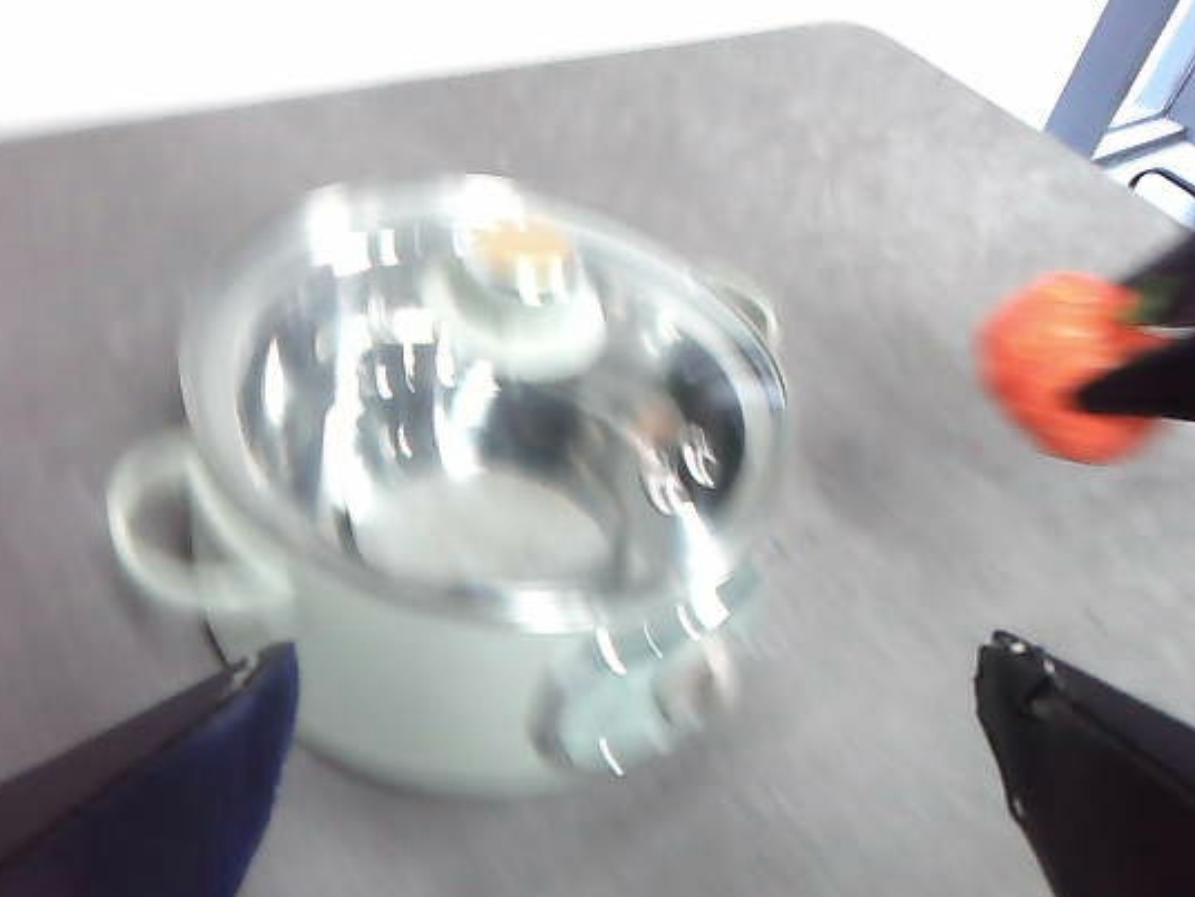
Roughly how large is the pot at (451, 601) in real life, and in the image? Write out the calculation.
Actual size ≈ 22.6 cm
Edge pixels: (180, 365), (744, 606)
Size in the image = sqrt((744 - 180)^2 + (606 - 365)^2) = 613 px
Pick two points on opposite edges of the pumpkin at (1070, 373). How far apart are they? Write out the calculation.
Actual size ≈ 6.1 cm
Edge pixels: (1019, 425), (1128, 316)
Size in the image = sqrt((1128 - 1019)^2 + (425 - 316)^2) = 154 px
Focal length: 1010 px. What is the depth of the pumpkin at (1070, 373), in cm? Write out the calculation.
Distance = focal length * actual size / size in the image = 1010 * 6.1 / 154 = 40.0 cm
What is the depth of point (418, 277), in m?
0.461
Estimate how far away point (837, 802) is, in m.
0.461
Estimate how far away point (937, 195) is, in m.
0.889
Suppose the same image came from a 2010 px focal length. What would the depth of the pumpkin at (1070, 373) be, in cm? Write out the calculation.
Distance = focal length * actual size / size in the image = 2010 * 6.1 / 154 = 79.6 cm
